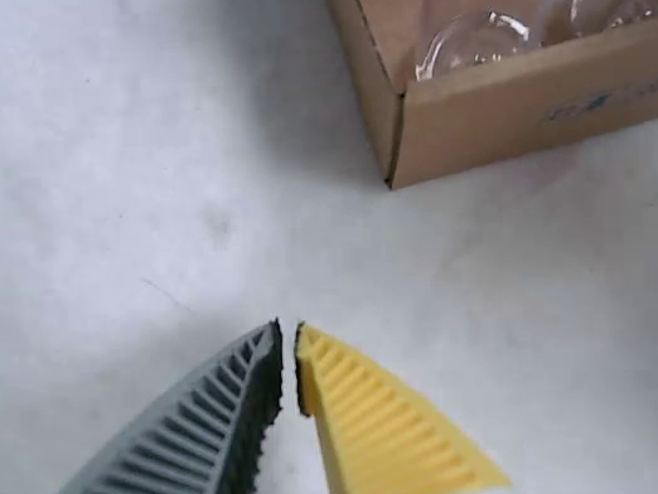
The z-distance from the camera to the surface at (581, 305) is seventeen centimetres.
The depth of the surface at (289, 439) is sixteen centimetres.
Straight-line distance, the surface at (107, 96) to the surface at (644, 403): nineteen centimetres.
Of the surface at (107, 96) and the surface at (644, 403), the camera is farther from the surface at (107, 96).
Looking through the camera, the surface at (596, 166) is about eighteen centimetres away.
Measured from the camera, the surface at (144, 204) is eighteen centimetres away.
